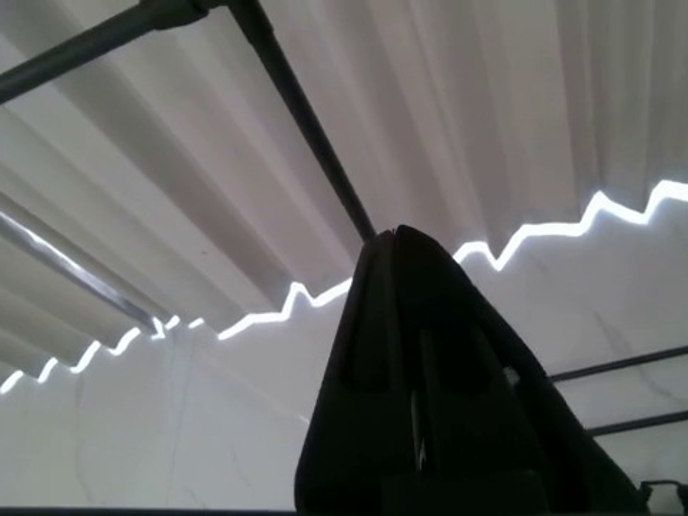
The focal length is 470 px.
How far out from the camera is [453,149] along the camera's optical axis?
1142mm

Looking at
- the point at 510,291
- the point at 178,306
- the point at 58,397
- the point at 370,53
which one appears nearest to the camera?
the point at 370,53

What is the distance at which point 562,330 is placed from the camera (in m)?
1.207

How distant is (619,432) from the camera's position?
40.58 inches

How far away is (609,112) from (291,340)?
3.609ft

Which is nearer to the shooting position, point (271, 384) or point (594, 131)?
point (594, 131)

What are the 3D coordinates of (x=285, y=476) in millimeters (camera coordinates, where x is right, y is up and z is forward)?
(-153, -587, 1250)

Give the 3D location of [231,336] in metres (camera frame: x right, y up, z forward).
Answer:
(-0.385, -0.272, 1.626)

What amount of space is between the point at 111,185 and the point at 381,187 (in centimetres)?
67.0

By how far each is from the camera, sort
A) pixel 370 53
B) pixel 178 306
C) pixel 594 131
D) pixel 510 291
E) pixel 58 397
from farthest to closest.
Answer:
pixel 58 397 > pixel 178 306 > pixel 510 291 > pixel 594 131 > pixel 370 53

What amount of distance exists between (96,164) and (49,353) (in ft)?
3.653

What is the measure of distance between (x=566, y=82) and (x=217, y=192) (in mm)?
880

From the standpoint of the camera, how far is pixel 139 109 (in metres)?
1.028

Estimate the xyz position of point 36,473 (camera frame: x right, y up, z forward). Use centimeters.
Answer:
(-106.0, -74.7, 162.7)

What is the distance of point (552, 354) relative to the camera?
3.880 ft

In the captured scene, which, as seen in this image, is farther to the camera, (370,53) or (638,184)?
(638,184)

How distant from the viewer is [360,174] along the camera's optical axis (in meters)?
1.189

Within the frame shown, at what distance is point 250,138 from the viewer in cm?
110.1

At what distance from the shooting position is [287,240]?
1.368 metres

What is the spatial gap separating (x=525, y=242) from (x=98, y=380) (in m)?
1.596

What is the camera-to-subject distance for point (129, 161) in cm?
110.4

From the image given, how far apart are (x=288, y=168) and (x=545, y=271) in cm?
77.0

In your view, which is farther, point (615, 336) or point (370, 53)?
point (615, 336)
